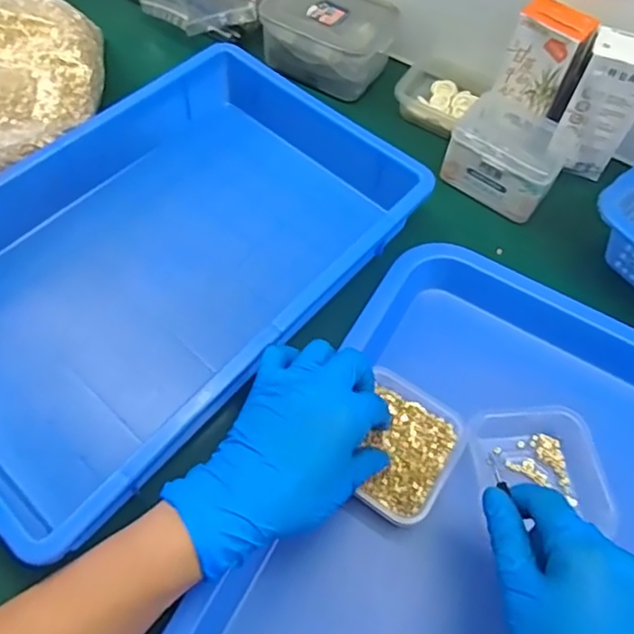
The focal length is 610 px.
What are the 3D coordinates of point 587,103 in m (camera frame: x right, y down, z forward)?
(0.226, -0.180, 0.495)

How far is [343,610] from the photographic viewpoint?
1.320 ft

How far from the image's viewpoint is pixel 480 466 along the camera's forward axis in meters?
0.43

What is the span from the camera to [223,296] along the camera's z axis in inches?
19.40

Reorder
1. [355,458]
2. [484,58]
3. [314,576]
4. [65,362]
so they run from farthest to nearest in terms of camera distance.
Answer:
[484,58], [65,362], [314,576], [355,458]

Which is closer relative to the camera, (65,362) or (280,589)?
(280,589)

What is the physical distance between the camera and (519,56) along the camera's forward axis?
0.50 metres

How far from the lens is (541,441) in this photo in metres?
0.43

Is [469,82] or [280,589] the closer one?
[280,589]

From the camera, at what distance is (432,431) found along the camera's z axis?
421mm

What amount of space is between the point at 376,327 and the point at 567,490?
16.1 cm

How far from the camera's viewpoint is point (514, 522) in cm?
32.9

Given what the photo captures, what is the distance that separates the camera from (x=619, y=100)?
1.576 feet

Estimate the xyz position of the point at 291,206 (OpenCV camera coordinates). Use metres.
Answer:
(-0.022, -0.101, 0.539)

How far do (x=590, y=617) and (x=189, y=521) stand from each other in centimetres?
18.6

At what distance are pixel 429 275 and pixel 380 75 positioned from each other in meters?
0.25

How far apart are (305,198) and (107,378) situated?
0.744 feet

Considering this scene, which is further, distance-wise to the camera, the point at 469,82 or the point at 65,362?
the point at 469,82

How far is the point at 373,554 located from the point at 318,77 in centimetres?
42.7

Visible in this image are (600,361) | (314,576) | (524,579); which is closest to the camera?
(524,579)

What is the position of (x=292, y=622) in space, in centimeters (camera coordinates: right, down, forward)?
(-1.4, 17.7, 39.4)

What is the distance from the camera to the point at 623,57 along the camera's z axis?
452mm

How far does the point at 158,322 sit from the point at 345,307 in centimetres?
14.3
